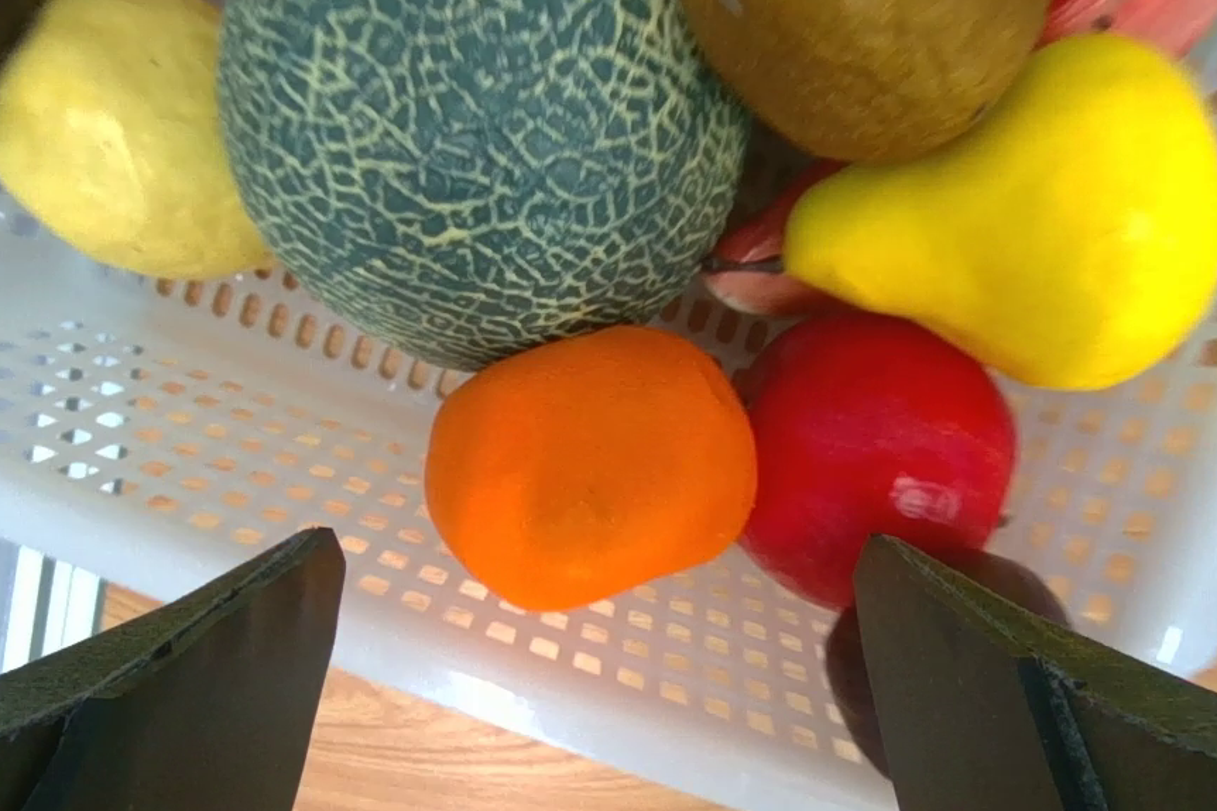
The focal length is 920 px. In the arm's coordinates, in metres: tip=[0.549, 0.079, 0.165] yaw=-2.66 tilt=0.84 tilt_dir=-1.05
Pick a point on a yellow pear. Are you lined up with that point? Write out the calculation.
Yellow pear: pixel (1048, 222)
Spot straight below the gripper: (605, 533)
Error right in the picture ≈ 0.078 m
Error up in the picture ≈ 0.058 m
Picture right, in the arm's axes = (cos(yaw), sin(yaw)) = (cos(-2.66), sin(-2.66)) = (-0.886, -0.463)
Picture up, in the arm's axes = (-sin(yaw), cos(yaw)) = (0.463, -0.886)
Move = error right × picture right + error up × picture up = 0.078 × (-0.886, -0.463) + 0.058 × (0.463, -0.886) = (-0.042, -0.088) m
Goal = tip + move = (0.549, 0.079) + (-0.042, -0.088) = (0.507, -0.009) m
Length of the move = √((-0.042)² + (-0.088)²) = 0.098 m
Lined up (within 0.02 m)? 0.098 ≥ 0.02, so no
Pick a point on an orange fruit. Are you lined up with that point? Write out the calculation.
Orange fruit: pixel (592, 467)
Spot straight below the gripper: (605, 533)
Error right in the picture ≈ -0.002 m
Error up in the picture ≈ 0.013 m
Picture right, in the arm's axes = (cos(yaw), sin(yaw)) = (cos(-2.66), sin(-2.66)) = (-0.886, -0.463)
Picture up, in the arm's axes = (-sin(yaw), cos(yaw)) = (0.463, -0.886)
Move = error right × picture right + error up × picture up = -0.002 × (-0.886, -0.463) + 0.013 × (0.463, -0.886) = (0.008, -0.011) m
Goal = tip + move = (0.549, 0.079) + (0.008, -0.011) = (0.557, 0.068) m
Length of the move = √(0.008² + (-0.011)²) = 0.014 m
Lined up (within 0.02 m)? 0.014 < 0.02, so yes
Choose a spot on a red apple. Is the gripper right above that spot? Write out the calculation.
Red apple: pixel (871, 450)
Spot straight below the gripper: (605, 533)
Error right in the picture ≈ 0.058 m
Error up in the picture ≈ 0.015 m
Picture right, in the arm's axes = (cos(yaw), sin(yaw)) = (cos(-2.66), sin(-2.66)) = (-0.886, -0.463)
Picture up, in the arm's axes = (-sin(yaw), cos(yaw)) = (0.463, -0.886)
Move = error right × picture right + error up × picture up = 0.058 × (-0.886, -0.463) + 0.015 × (0.463, -0.886) = (-0.044, -0.040) m
Goal = tip + move = (0.549, 0.079) + (-0.044, -0.040) = (0.505, 0.039) m
Length of the move = √((-0.044)² + (-0.040)²) = 0.059 m
Lined up (within 0.02 m)? 0.059 ≥ 0.02, so no
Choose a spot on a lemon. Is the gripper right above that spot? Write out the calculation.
Lemon: pixel (115, 126)
Spot straight below the gripper: (605, 533)
Error right in the picture ≈ -0.106 m
Error up in the picture ≈ 0.082 m
Picture right, in the arm's axes = (cos(yaw), sin(yaw)) = (cos(-2.66), sin(-2.66)) = (-0.886, -0.463)
Picture up, in the arm's axes = (-sin(yaw), cos(yaw)) = (0.463, -0.886)
Move = error right × picture right + error up × picture up = -0.106 × (-0.886, -0.463) + 0.082 × (0.463, -0.886) = (0.132, -0.024) m
Goal = tip + move = (0.549, 0.079) + (0.132, -0.024) = (0.681, 0.055) m
Length of the move = √(0.132² + (-0.024)²) = 0.134 m
Lined up (within 0.02 m)? 0.134 ≥ 0.02, so no
